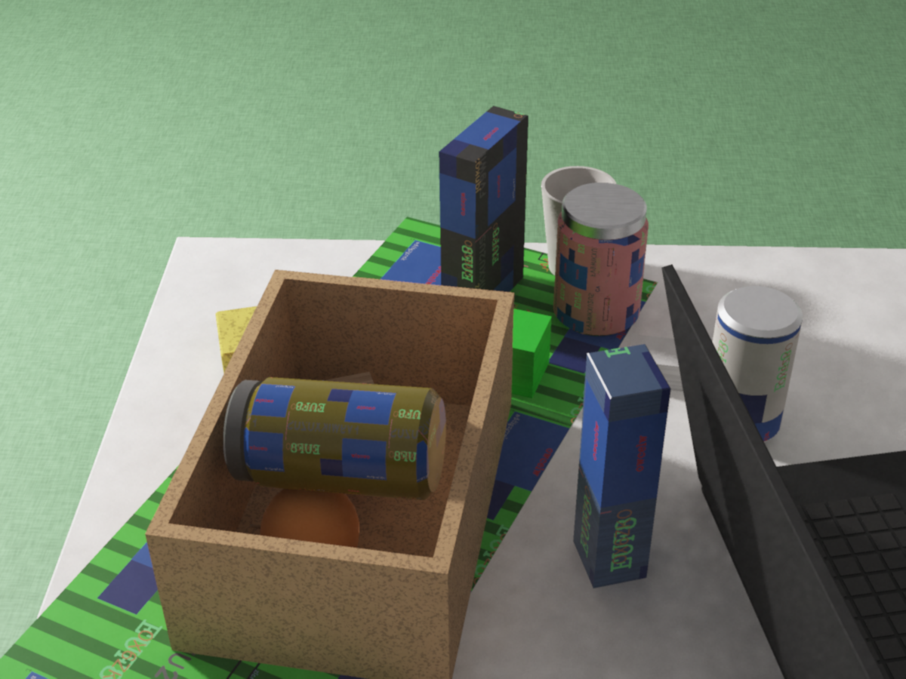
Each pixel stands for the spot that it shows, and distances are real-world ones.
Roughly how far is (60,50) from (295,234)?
3.350 feet

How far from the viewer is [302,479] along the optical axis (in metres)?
0.89

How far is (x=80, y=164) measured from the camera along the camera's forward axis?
8.783ft

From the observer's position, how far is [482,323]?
1.05 meters

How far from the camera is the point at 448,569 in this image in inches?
31.95

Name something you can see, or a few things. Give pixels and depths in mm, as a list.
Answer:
- box (619, 463): 876 mm
- can (759, 350): 1003 mm

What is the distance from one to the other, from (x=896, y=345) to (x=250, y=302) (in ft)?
1.98

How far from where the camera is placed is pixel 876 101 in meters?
2.86

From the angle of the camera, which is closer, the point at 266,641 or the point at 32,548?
the point at 266,641

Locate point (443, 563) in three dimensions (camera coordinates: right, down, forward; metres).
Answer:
(-0.006, 0.142, 0.815)

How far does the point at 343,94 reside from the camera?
9.529ft

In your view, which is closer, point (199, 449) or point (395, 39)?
point (199, 449)

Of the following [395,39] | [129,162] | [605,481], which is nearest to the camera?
[605,481]

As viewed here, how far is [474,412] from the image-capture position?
92.7 cm

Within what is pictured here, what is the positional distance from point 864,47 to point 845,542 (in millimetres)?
2362

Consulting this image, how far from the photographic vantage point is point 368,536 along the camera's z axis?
3.250 feet

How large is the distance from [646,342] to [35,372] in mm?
1339

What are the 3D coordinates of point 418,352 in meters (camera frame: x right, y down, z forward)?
(-0.029, 0.011, 1.081)
